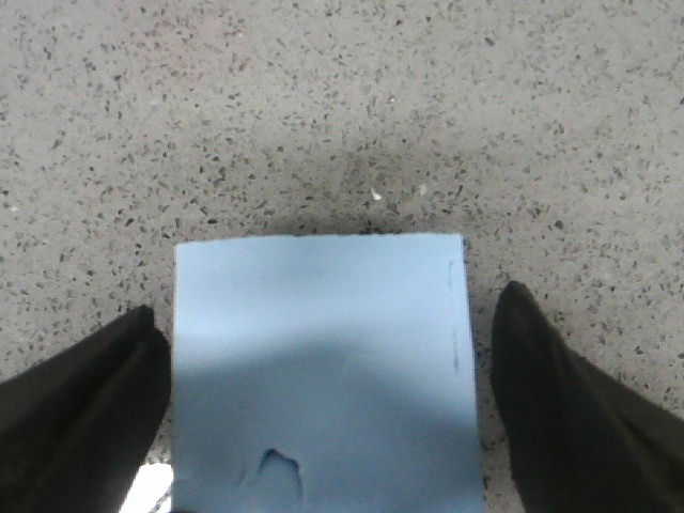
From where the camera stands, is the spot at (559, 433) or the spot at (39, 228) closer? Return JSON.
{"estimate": "spot at (559, 433)"}
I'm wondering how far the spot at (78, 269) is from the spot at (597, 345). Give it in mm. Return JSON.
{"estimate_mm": 162}
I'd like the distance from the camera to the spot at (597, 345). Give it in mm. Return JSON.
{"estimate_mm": 164}
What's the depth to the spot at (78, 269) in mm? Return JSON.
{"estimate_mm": 162}
